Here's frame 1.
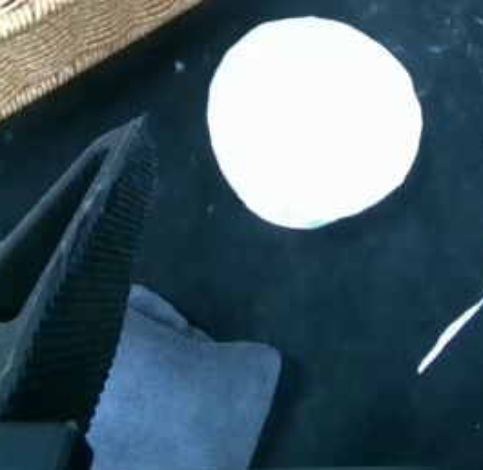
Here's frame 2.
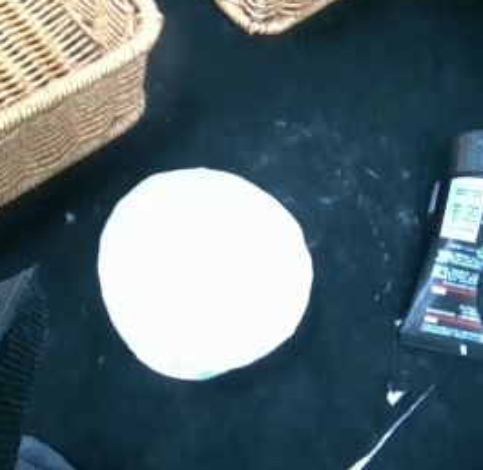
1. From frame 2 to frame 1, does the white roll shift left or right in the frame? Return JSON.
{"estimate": "right"}
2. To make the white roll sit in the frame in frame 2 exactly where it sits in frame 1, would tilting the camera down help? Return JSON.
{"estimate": "yes"}
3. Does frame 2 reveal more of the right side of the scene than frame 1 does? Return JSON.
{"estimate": "yes"}
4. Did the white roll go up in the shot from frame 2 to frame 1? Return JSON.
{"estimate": "yes"}
